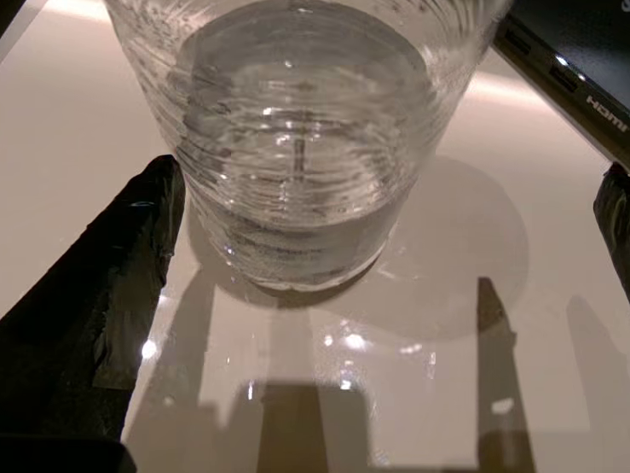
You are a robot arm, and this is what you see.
the spot at pixel <188, 248> to the spot at pixel <613, 108> straight line (cm): 16.2
the spot at pixel <555, 343> z-depth (cm): 18.4
measured depth of the spot at pixel <613, 108> (cm): 19.5
d(the spot at pixel <555, 343>, the spot at pixel <331, 257>) (cm): 8.9
the spot at pixel <331, 257>/the spot at pixel <16, 273> farther from lens: spot at pixel <16, 273>
the spot at pixel <422, 335> camera range (cm): 18.5
the spot at pixel <219, 376> range from camera (cm): 18.1
